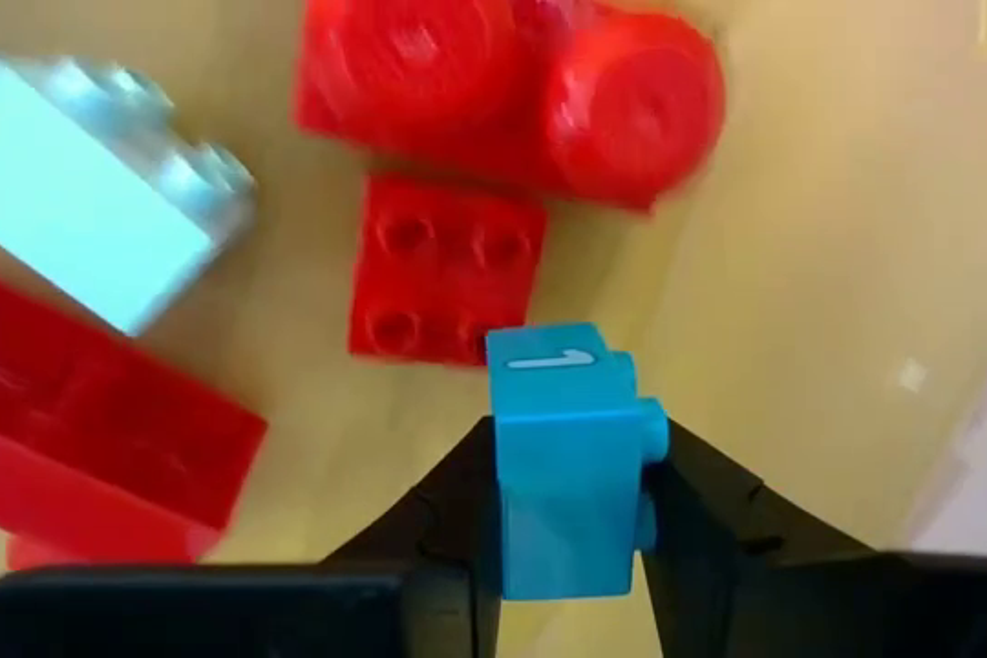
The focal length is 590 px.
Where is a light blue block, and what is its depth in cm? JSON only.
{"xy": [57, 163], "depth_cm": 7.6}
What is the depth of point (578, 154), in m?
0.09
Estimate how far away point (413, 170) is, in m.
0.11
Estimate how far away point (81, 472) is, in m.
0.09
